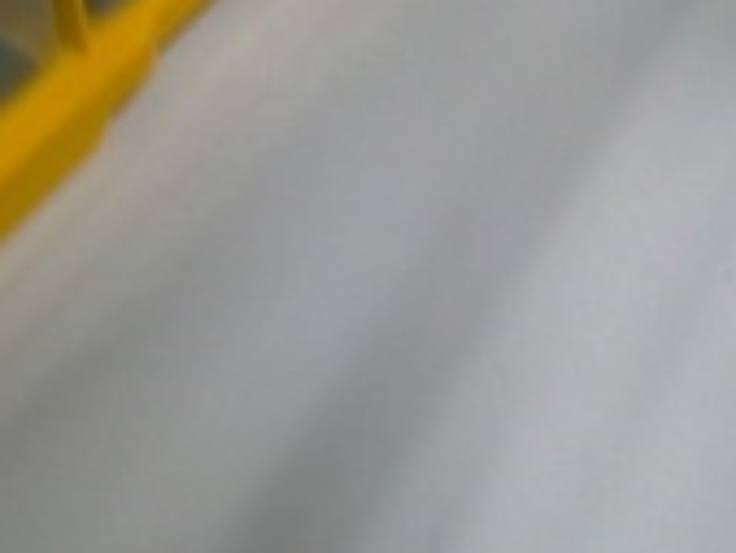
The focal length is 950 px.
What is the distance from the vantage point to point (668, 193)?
28.2cm

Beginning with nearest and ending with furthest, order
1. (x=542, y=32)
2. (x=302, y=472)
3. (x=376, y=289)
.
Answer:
(x=302, y=472), (x=376, y=289), (x=542, y=32)

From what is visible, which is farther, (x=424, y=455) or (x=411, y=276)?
(x=411, y=276)

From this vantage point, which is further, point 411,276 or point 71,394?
point 411,276

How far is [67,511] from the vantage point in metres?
0.21

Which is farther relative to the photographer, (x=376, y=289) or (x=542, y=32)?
(x=542, y=32)

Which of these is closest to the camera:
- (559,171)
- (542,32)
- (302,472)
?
(302,472)

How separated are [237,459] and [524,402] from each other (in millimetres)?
73

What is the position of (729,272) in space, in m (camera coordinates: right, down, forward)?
(0.099, -0.001, 0.271)

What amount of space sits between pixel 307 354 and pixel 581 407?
0.07m

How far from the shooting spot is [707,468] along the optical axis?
0.24 m

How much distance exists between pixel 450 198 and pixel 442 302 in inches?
1.36

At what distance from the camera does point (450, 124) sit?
0.29m

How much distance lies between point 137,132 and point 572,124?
0.13 m

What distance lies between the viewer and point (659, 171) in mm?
286

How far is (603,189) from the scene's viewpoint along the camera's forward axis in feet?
0.92

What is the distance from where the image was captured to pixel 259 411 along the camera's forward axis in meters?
0.23

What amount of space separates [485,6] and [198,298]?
0.14 m

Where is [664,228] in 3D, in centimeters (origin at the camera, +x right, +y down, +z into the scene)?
(8.3, -1.4, 27.5)

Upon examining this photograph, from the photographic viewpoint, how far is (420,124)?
0.29 metres

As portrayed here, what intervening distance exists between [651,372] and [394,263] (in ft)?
0.23

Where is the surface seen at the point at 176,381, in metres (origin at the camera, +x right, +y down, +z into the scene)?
(-0.048, 0.026, 0.235)

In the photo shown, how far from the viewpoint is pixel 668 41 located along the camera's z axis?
1.031ft
